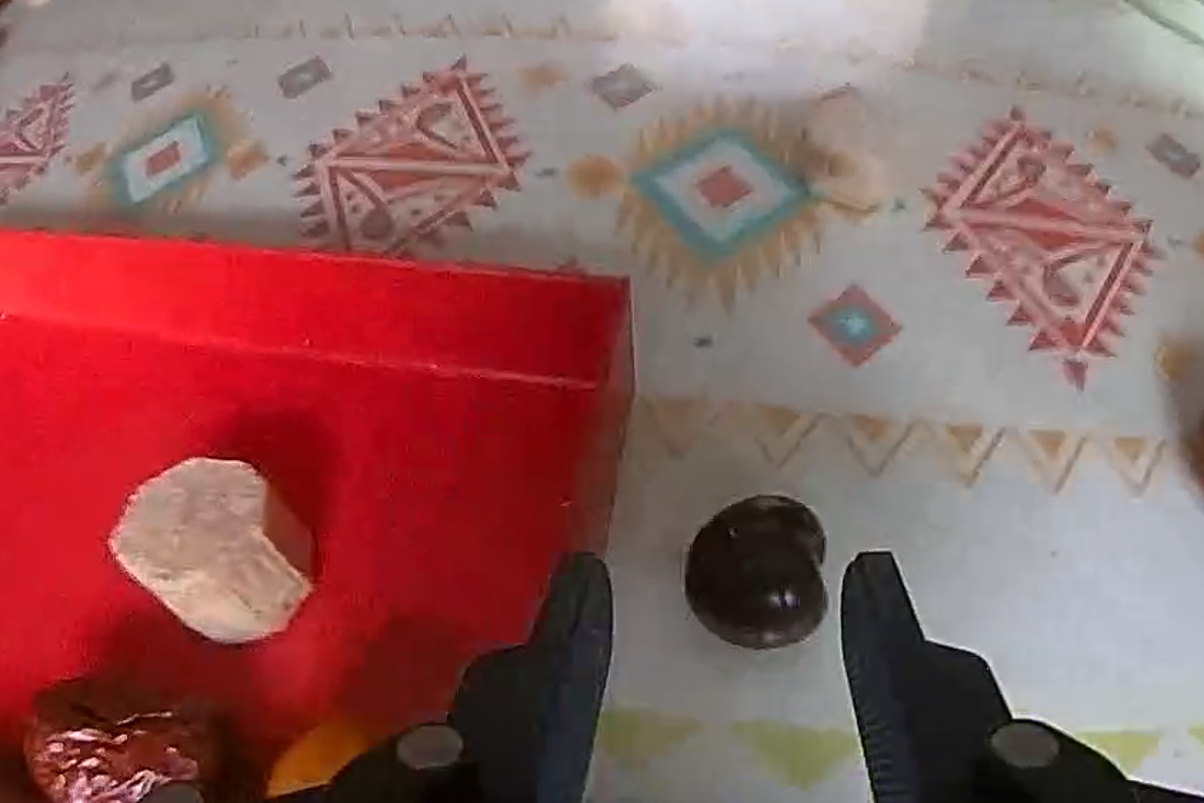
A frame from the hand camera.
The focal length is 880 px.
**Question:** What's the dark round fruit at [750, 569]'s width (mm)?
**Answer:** 23 mm.

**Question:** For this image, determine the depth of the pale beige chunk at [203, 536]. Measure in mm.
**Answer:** 133 mm.

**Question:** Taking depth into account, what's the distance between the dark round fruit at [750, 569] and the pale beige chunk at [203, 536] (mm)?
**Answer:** 97 mm.

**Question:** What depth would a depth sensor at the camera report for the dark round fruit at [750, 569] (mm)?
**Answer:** 144 mm.

